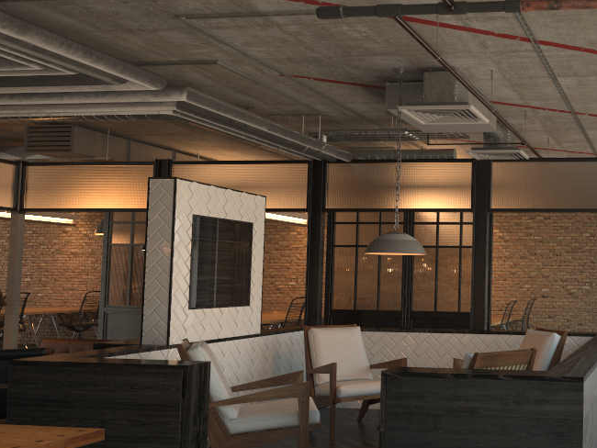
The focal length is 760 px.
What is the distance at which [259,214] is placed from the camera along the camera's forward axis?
25.0ft

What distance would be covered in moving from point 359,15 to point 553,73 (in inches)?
103

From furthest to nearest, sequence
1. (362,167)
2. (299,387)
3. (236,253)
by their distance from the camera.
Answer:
(362,167) > (236,253) > (299,387)

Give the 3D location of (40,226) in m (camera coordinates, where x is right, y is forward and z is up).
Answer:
(-4.66, 17.23, -0.06)

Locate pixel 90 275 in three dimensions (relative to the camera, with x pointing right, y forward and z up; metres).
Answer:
(-3.70, 16.67, -1.00)

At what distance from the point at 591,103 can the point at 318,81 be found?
2558 millimetres

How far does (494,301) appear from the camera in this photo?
42.9 ft

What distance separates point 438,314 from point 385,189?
1.83 m

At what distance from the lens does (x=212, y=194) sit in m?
6.97

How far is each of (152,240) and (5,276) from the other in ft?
38.5

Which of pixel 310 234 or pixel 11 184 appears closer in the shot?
pixel 310 234

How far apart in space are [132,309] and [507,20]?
7.86 meters

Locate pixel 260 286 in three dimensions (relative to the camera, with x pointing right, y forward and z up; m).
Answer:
(-0.32, 7.65, -0.59)

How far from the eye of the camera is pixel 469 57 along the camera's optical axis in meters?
5.94

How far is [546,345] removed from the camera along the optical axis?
6455 millimetres

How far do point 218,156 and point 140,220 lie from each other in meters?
1.43

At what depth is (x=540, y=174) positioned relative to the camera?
822cm

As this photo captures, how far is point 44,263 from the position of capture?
56.2 feet

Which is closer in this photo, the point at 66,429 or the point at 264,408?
the point at 66,429

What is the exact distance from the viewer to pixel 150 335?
6.54m

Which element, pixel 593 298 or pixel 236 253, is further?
pixel 593 298

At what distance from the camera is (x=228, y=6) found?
5413 mm

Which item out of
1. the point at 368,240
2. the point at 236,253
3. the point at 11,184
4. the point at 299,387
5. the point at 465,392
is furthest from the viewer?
the point at 11,184
